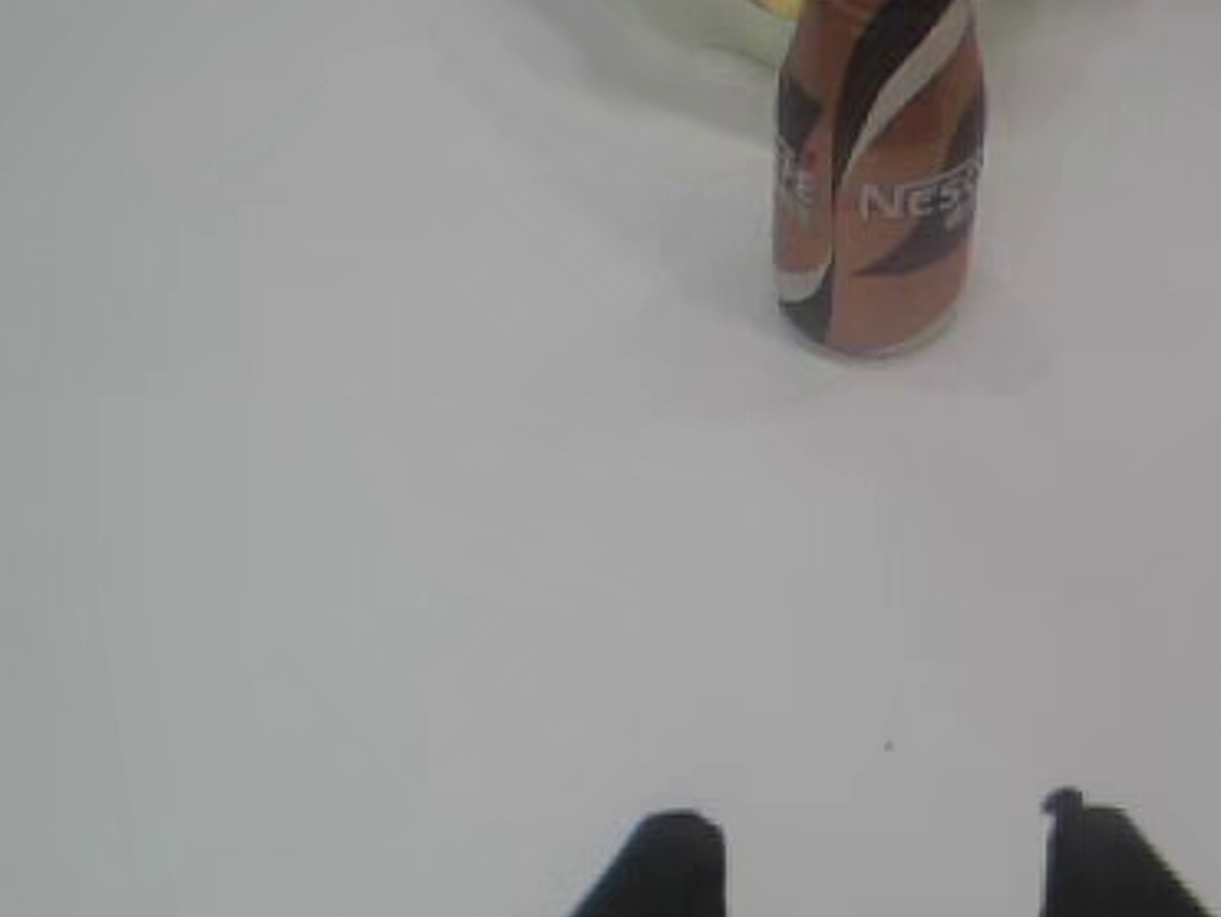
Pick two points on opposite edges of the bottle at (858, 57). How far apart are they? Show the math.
True size: about 4.8 cm
Edges: (791, 56), (979, 61)
Size in pixels = sqrt((979 - 791)^2 + (61 - 56)^2) = 188 px
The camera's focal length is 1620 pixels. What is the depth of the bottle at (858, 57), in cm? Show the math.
Depth = focal length * true size / size in pixels = 1620 * 4.8 / 188 = 41.4 cm
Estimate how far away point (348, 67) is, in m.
0.549
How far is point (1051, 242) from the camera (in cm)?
51.4
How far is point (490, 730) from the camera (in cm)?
39.7
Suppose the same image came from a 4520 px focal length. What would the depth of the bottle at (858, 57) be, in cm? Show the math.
Depth = focal length * true size / size in pixels = 4520 * 4.8 / 188 = 115.4 cm
